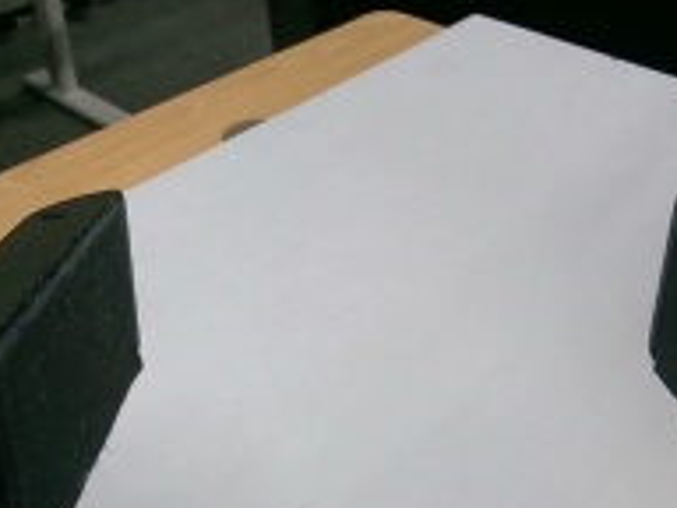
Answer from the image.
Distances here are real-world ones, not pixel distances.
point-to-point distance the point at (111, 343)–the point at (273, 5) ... 1538 mm.
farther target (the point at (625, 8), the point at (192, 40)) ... The point at (192, 40).
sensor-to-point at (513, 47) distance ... 608 mm.
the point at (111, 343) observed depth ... 98 mm.
